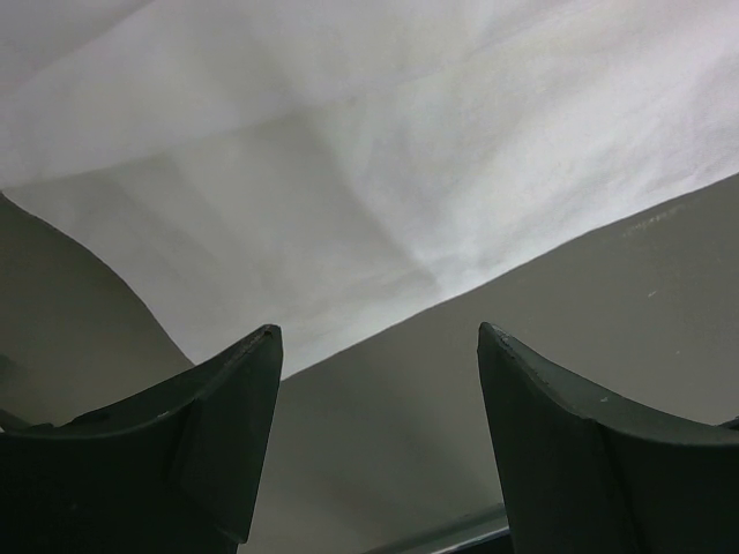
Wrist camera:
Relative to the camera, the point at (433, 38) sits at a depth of 4.9 in.
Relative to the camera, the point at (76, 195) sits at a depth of 5.6 in.
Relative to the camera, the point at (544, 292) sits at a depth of 7.5 in.
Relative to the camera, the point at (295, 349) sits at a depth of 7.6 in.
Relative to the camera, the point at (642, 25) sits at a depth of 4.9 in.
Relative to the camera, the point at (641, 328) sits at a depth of 8.4 in.
